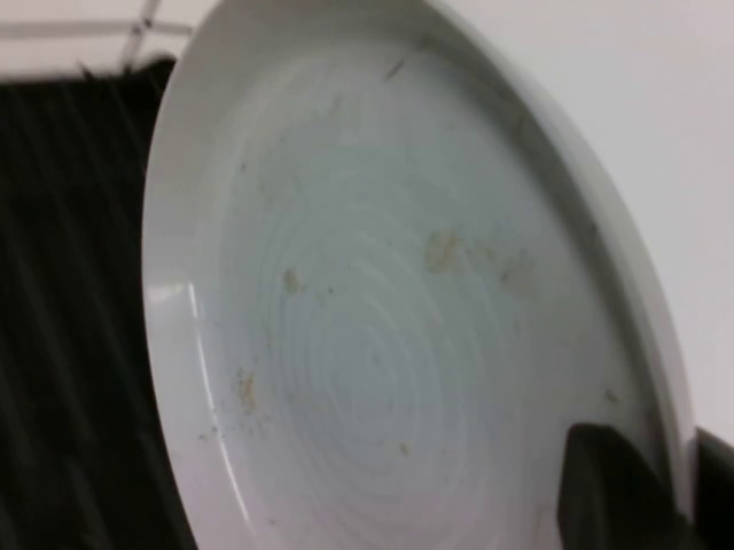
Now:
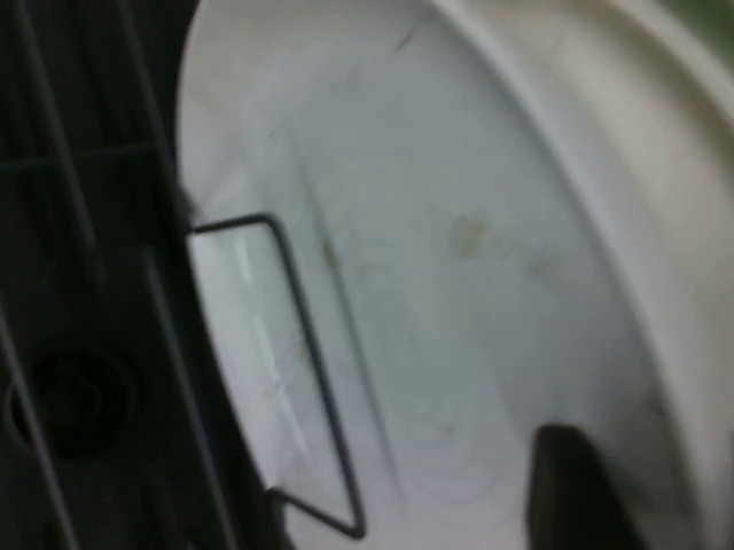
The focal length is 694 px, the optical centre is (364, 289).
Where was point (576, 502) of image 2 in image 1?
on the gripper
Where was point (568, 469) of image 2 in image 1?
on the gripper
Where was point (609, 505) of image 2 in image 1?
on the gripper
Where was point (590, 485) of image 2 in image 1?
on the gripper
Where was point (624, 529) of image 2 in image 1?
on the gripper
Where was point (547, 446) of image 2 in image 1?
on the gripper
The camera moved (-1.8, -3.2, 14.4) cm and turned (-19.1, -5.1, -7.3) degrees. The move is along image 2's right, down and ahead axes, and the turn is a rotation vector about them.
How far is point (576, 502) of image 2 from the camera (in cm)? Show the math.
Match in image 1: it moves with the camera, so can't triangulate
Depth: about 8.8 cm
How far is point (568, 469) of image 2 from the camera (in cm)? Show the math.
Match in image 1: it moves with the camera, so can't triangulate
Depth: about 9.7 cm
